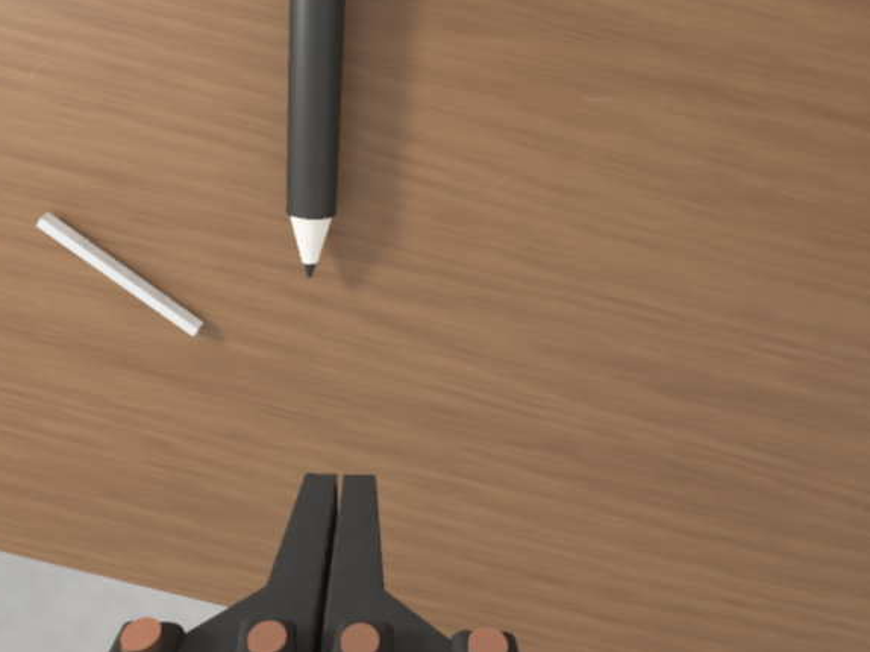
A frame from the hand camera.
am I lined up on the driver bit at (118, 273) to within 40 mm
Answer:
no
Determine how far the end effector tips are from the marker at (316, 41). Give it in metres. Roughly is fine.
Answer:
0.15 m
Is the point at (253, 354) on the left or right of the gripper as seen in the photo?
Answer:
left
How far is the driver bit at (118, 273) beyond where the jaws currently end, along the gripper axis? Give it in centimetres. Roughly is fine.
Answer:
14 cm
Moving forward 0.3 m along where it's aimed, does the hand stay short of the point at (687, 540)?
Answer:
no
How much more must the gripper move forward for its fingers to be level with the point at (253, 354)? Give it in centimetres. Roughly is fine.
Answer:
15 cm
